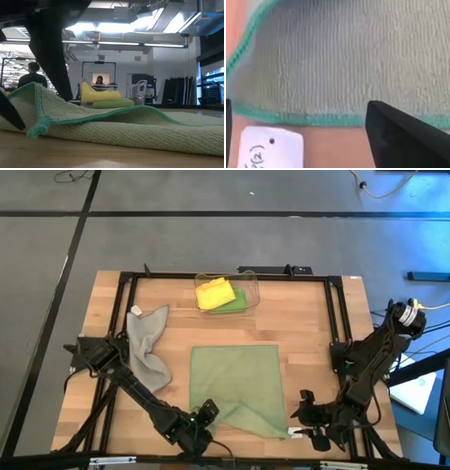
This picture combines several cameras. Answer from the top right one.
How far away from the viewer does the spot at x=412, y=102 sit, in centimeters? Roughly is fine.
around 18 centimeters
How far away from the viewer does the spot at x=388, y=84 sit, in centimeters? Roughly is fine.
around 18 centimeters
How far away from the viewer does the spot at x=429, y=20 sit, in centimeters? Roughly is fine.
around 19 centimeters
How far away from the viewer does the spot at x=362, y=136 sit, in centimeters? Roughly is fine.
around 17 centimeters
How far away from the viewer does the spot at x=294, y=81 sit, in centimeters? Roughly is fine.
around 18 centimeters
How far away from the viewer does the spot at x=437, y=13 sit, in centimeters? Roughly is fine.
around 19 centimeters
